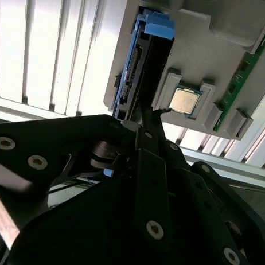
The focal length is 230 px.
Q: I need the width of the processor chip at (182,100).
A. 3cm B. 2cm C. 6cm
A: A.
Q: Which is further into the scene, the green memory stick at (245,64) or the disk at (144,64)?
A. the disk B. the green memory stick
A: B.
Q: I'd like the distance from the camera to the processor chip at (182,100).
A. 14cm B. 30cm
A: B.
